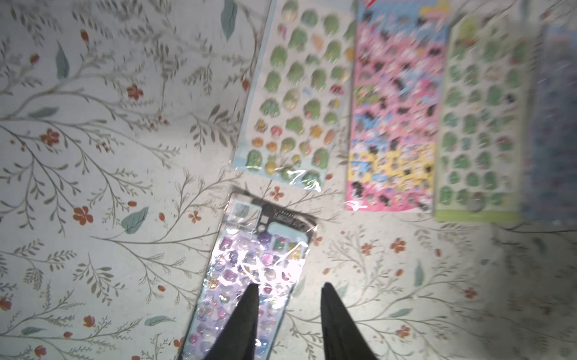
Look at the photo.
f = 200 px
Question: What lateral offset do the fingertips have to make up to be aligned with the pink cat sheet at (401, 30)? In cm, please. Format: JSON Use signs: + is right.
Answer: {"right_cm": 11.5}

Question: how much further does the gripper need to advance to be level with the pink cat sheet at (401, 30)
In cm, please. Format: JSON
Answer: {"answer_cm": 18.4}

Question: Using the camera on my hand, how far up or down is the pink cat sheet at (401, 30) from where I point? In cm, please. Format: JSON Positive means up.
Answer: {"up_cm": 12.2}

